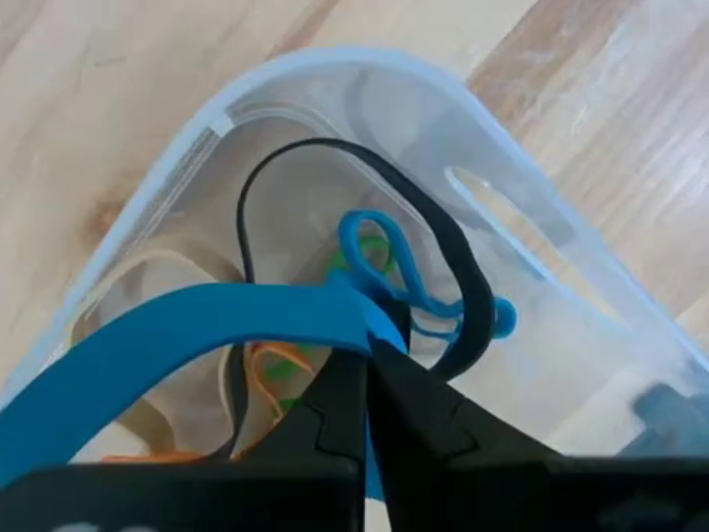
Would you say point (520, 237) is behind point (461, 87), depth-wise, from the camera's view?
Yes.
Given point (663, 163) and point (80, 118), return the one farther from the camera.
Point (663, 163).
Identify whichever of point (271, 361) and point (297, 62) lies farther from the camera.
Point (271, 361).
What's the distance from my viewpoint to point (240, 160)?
13.1 centimetres.
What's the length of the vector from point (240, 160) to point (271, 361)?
6.5 centimetres.
